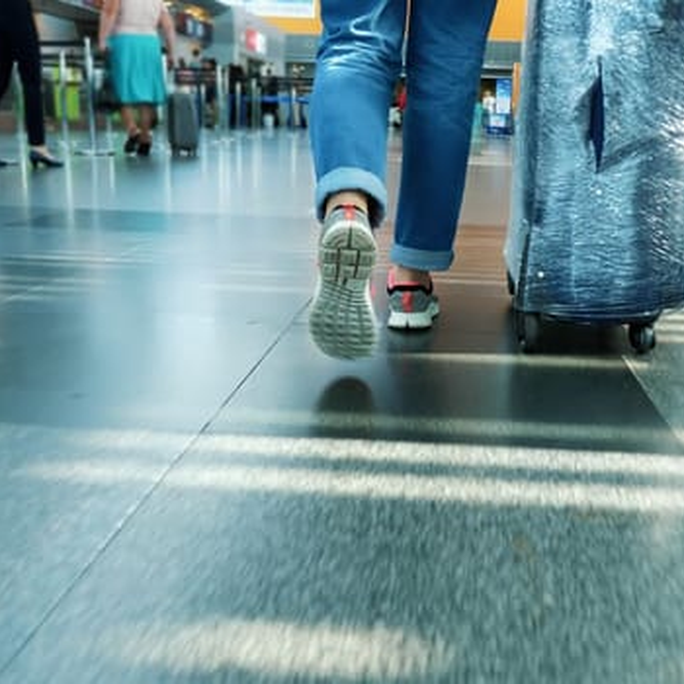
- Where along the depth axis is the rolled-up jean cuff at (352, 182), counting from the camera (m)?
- approximately 2.25 m
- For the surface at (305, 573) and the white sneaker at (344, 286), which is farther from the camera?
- the white sneaker at (344, 286)
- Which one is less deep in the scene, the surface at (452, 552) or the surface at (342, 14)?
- the surface at (452, 552)
